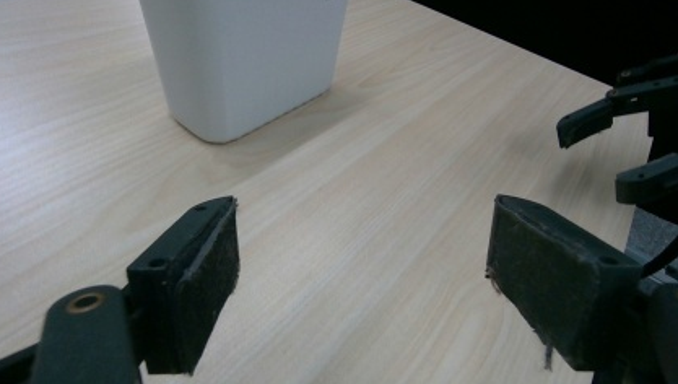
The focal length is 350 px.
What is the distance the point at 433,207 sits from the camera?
254 millimetres

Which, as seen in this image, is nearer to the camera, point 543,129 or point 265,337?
point 265,337

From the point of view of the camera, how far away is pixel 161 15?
201 mm

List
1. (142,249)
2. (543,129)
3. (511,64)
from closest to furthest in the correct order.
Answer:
(142,249) → (543,129) → (511,64)

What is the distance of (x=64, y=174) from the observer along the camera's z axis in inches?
8.69

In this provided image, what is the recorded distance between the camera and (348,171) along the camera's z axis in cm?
26.5

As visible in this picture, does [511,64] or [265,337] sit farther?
[511,64]

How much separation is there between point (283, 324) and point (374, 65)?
0.297m

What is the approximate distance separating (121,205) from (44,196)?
0.044 m

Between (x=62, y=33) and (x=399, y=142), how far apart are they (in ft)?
1.104

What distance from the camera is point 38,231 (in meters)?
0.192

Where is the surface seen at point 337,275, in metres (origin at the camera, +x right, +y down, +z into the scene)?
(-0.001, 0.048, 0.204)

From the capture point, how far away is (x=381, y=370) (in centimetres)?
17.3

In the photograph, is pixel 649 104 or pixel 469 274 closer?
pixel 469 274

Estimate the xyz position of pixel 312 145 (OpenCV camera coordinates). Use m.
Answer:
(-0.021, -0.037, 0.279)

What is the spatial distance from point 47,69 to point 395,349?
34.8 centimetres

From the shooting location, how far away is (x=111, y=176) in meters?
0.226

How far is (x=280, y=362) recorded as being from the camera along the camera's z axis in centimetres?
16.8

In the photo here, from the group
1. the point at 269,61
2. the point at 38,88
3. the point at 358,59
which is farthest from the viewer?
the point at 358,59

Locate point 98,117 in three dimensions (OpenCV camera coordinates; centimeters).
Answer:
(-18.1, -5.6, 26.1)

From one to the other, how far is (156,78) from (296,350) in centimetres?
26.1

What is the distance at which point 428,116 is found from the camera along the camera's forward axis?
1.097 feet

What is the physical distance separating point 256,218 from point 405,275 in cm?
9.8
